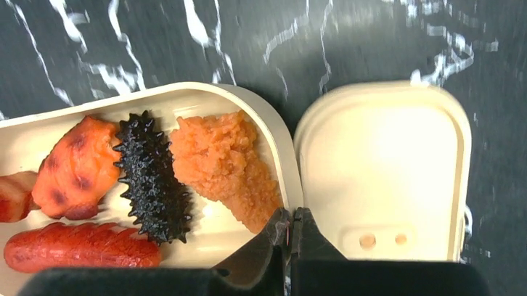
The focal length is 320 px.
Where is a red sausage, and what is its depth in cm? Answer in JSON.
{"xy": [88, 244], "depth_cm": 17.4}
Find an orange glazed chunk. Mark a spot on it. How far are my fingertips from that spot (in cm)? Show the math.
Where the fingertips would meet: at (291, 214), depth ≈ 14.9 cm
Orange glazed chunk: at (218, 166), depth ≈ 13.9 cm
Forward = object depth − fingertip depth = 13.9 − 14.9 = -1.0 cm
Right of the fingertips ≈ -3.2 cm
Down from the fingertips ≈ -2.2 cm
Distance = √(forward² + right² + down²) = √((-1.0)² + (-3.2)² + (-2.2)²) = 4.0 cm
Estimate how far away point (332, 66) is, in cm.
17.2
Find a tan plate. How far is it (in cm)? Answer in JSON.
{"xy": [30, 133], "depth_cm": 18.5}
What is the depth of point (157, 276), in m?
0.032
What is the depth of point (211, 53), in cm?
17.2
